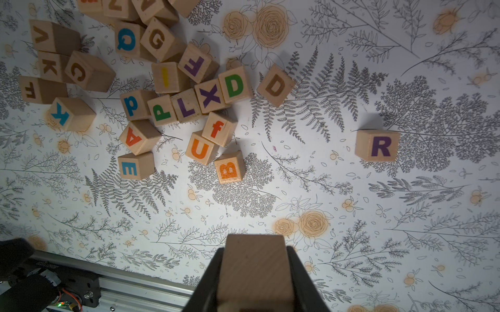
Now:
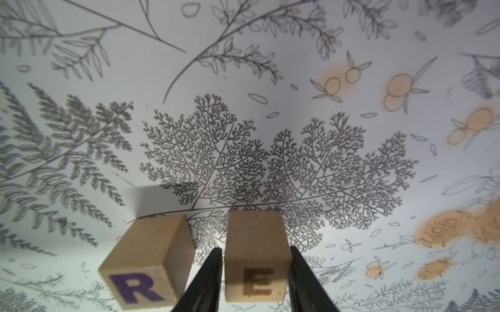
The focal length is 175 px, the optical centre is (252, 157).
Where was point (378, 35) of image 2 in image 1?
out of view
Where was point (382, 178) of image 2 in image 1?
[492, 131]
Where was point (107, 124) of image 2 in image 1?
[372, 81]
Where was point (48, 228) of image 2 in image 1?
[313, 127]
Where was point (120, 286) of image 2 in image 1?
[373, 144]
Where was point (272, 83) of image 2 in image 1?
[450, 75]
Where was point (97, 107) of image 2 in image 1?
[373, 73]
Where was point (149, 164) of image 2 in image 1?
[380, 102]
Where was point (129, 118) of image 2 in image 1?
[383, 80]
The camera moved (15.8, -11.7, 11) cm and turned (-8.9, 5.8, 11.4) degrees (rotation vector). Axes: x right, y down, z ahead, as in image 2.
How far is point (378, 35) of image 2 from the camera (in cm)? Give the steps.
In image 1: out of view, so can't triangulate
Depth by eye ≈ 6.9 cm
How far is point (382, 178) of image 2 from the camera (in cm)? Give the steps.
In image 1: (492, 131)
Lens distortion: small
Corrected for the turn = (492, 131) rotated by (8.9, -5.8, -11.4) degrees = (446, 65)
Shift in y = 65 - 178 = -113 px
Pixels from centre = 65 - 157 = -92 px
Depth = (focal length * move down - pixels from centre * move ahead) / shift = (175 * (-11.7) - (-92) * 11) / (-113) = (-2047.5 - (-1012)) / (-113) = -1035.5 / (-113) = 9.2 cm
